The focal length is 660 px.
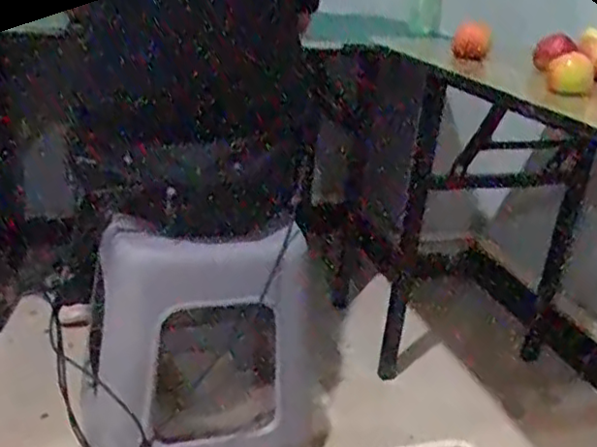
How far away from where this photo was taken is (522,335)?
1489 millimetres

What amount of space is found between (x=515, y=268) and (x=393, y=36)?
0.607 metres

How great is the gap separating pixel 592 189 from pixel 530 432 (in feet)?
1.770

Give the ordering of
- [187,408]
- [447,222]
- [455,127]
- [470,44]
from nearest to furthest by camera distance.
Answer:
[187,408], [470,44], [455,127], [447,222]

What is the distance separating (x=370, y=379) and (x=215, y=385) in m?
0.538

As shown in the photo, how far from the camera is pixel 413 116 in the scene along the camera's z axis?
1319mm

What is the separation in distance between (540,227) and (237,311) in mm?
791

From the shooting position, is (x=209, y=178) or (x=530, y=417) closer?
(x=209, y=178)

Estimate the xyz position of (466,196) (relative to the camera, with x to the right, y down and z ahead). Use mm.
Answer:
(370, -59, 1444)

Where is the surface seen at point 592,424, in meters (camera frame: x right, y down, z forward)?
(0.616, 0.421, 1.369)

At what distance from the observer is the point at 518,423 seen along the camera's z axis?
1419 mm

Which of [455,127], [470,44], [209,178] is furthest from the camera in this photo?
[455,127]

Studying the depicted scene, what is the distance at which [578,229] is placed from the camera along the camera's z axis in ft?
4.748

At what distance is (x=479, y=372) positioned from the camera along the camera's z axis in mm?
1479

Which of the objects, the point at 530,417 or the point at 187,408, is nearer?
the point at 187,408

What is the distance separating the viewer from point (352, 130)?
53.12 inches

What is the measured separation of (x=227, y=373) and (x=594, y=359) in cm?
84.9

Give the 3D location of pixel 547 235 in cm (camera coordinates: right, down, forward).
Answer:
(55.6, 2.7, 146.5)

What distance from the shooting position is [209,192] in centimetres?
89.7

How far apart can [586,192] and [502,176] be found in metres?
0.186

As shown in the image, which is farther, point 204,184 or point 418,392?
point 418,392

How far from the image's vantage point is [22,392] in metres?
1.206

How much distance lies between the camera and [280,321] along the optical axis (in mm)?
1006
